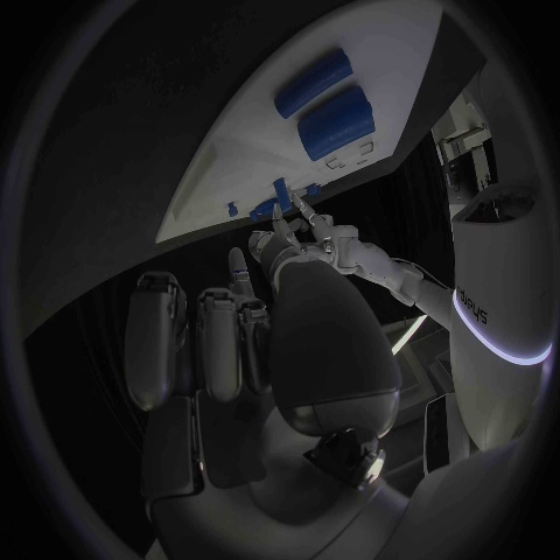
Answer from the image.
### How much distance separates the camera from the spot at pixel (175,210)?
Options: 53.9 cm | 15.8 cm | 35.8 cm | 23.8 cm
15.8 cm

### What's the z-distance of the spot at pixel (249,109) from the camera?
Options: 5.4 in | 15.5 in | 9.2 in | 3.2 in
3.2 in

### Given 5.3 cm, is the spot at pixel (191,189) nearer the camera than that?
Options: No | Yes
No

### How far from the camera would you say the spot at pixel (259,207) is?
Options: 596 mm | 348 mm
348 mm

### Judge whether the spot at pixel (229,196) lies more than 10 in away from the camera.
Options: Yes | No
No

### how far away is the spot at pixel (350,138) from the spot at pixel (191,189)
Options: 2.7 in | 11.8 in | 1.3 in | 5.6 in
5.6 in

